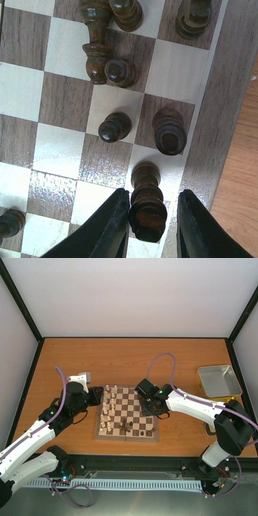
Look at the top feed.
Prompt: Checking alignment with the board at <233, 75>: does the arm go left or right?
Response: Right.

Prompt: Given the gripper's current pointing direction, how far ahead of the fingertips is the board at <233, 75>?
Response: 5.0 cm.

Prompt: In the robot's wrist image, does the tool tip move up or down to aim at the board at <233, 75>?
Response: Up.

